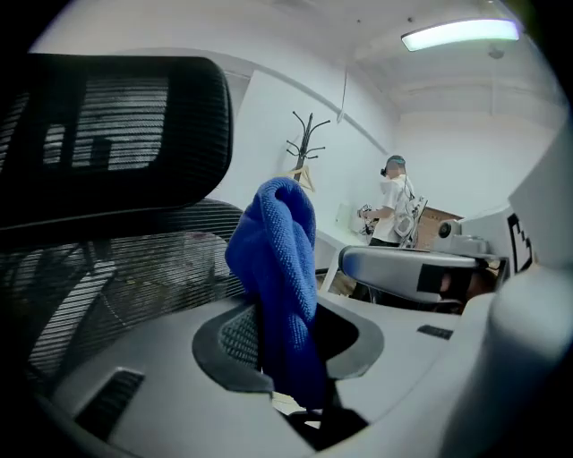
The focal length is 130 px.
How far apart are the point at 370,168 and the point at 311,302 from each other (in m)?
2.282

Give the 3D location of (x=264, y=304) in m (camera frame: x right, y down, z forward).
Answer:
(-0.014, 0.054, 0.083)

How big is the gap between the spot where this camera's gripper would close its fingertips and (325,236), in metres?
1.178

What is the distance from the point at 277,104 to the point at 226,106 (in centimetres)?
139.5

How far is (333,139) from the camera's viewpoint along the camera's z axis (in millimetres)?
1343

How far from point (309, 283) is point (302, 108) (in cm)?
158.7

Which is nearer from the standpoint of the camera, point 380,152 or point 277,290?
point 277,290

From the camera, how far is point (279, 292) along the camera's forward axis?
82 millimetres

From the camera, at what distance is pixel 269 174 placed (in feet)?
3.904

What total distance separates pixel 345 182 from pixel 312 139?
27.54 inches

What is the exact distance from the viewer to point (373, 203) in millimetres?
2012

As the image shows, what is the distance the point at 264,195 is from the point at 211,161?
50mm

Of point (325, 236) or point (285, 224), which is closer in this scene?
point (285, 224)

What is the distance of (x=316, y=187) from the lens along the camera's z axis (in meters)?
1.438

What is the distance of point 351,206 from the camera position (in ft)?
5.826

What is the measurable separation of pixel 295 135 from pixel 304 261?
1410 mm

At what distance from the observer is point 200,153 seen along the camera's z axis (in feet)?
0.268

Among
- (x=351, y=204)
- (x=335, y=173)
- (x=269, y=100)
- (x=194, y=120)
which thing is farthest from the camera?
(x=351, y=204)

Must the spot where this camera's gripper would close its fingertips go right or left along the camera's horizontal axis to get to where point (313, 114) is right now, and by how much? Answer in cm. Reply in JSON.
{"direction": "right", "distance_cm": 29.3}

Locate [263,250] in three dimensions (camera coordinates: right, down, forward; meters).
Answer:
(-0.014, 0.016, 0.089)

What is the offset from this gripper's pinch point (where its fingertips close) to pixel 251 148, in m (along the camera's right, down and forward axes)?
(-0.298, -0.721, 0.942)

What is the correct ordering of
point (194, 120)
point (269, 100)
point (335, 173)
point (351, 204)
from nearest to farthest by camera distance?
point (194, 120) < point (269, 100) < point (335, 173) < point (351, 204)

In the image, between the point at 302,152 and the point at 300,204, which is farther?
the point at 302,152

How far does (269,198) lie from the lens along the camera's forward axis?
8.6 centimetres

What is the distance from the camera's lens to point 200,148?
0.263ft

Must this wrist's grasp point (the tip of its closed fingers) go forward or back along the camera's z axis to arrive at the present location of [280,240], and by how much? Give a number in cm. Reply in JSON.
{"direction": "back", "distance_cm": 2.9}

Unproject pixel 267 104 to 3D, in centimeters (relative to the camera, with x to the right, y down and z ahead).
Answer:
(-15.9, -109.3, 96.9)
